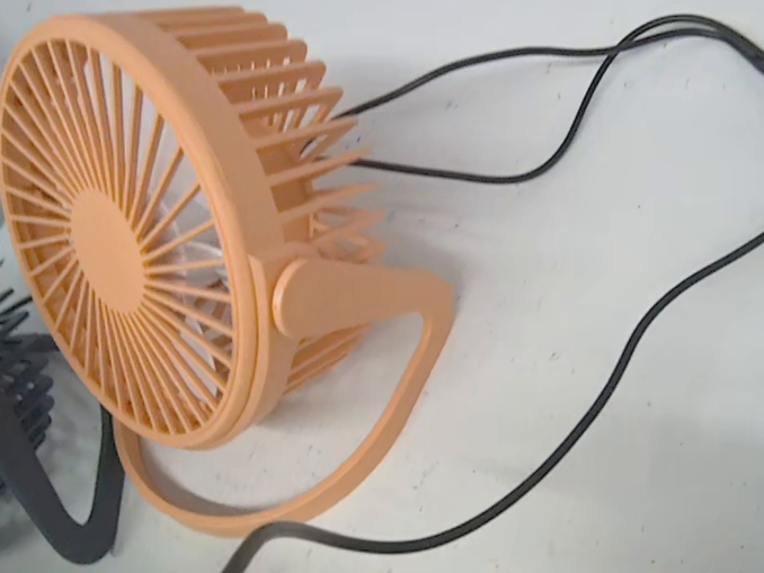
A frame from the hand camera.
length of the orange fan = 160 mm
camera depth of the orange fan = 209 mm
